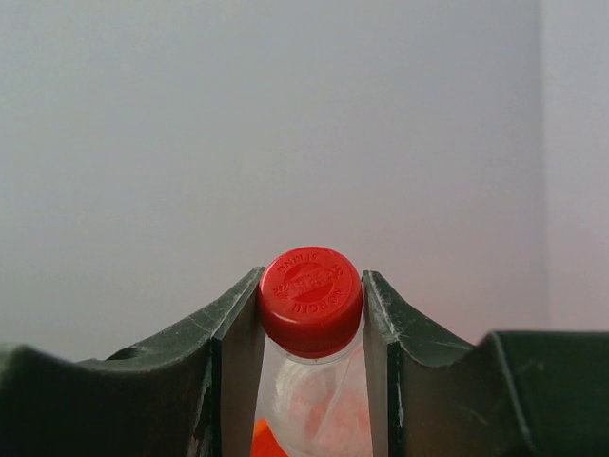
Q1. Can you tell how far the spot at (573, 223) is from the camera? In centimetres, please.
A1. 57 centimetres.

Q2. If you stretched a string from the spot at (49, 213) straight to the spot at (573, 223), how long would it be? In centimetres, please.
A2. 76 centimetres.

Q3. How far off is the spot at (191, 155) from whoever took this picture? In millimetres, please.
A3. 594 millimetres.

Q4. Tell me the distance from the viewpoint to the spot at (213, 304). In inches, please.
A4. 4 inches.

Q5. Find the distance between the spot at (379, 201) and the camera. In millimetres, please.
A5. 607 millimetres.

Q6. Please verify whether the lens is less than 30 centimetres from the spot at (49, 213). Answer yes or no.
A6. No.

